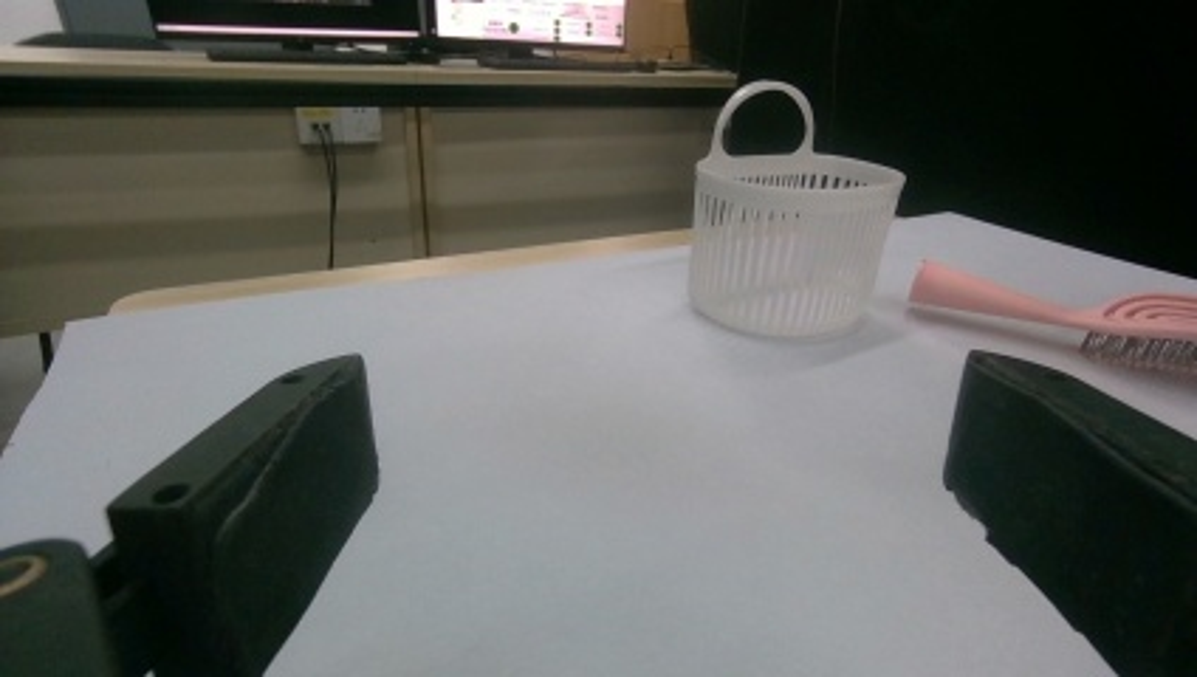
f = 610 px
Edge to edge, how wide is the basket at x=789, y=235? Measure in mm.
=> roughly 121 millimeters
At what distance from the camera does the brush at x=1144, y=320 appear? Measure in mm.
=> roughly 354 millimeters
